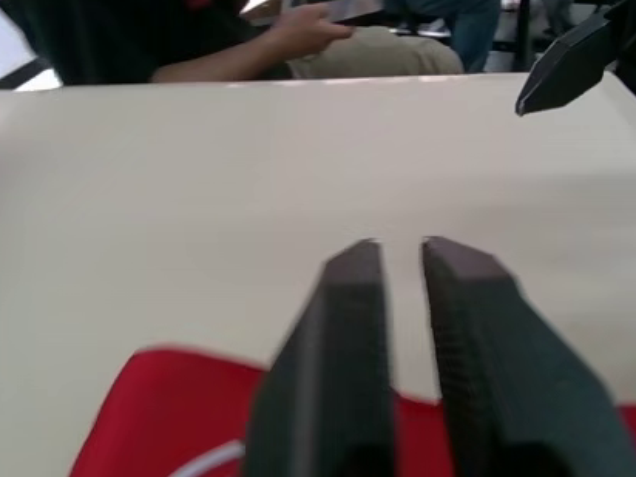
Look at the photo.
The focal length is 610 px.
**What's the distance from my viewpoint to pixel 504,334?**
7 centimetres

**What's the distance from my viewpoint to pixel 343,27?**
86 centimetres

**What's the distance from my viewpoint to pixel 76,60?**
70 centimetres

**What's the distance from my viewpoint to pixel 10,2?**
72 centimetres

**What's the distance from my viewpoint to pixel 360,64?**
104 centimetres

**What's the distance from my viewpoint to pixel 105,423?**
20 centimetres

